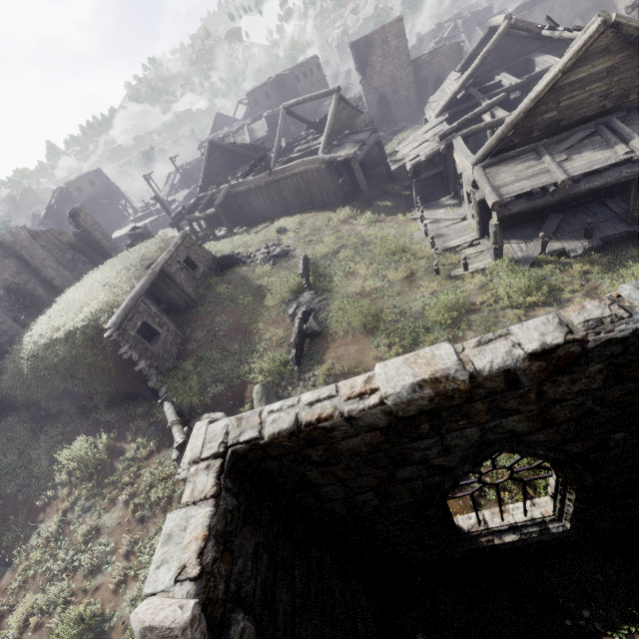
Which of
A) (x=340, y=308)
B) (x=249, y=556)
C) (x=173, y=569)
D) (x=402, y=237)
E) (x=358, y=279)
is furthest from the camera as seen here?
(x=402, y=237)

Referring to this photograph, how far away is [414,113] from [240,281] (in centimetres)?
3661

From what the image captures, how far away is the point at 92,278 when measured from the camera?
48.0 ft

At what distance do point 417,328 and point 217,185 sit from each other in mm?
23342

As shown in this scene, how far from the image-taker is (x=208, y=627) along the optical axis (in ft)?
7.48

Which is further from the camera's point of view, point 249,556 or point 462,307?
point 462,307

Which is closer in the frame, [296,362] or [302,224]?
[296,362]

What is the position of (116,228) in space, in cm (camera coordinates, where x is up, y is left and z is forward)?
(1563, 3476, 5466)

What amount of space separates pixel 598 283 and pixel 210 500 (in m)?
13.2

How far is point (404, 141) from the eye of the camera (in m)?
20.4

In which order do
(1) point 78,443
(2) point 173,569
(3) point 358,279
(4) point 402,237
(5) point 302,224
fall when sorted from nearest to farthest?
(2) point 173,569
(1) point 78,443
(3) point 358,279
(4) point 402,237
(5) point 302,224

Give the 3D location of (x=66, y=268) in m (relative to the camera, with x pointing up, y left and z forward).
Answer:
(3.13, 15.41, 19.45)

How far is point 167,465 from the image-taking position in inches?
373

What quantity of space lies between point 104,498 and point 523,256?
55.1 ft

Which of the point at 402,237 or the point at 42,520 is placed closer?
the point at 42,520

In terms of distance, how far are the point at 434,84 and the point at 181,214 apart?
120ft

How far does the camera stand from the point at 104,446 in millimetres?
10359

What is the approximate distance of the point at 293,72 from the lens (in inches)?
1777

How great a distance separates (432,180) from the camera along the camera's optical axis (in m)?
23.3

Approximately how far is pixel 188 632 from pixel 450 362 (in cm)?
272

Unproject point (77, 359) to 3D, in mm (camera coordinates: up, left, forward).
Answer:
(-1453, 8703, 11484)

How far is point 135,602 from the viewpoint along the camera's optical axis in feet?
22.9

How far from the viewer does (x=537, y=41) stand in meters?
20.7
